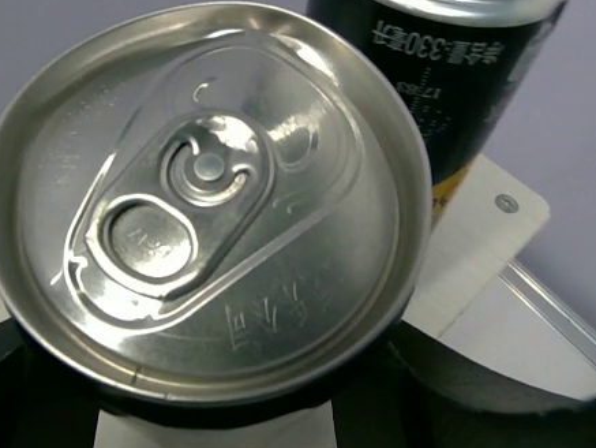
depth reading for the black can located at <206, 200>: 0.100 m
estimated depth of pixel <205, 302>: 0.092 m
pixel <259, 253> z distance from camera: 0.098 m
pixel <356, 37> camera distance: 0.120 m
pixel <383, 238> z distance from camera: 0.105 m
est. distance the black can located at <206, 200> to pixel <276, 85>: 0.029 m
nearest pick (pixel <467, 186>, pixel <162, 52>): pixel <162, 52>
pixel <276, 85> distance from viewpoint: 0.110 m
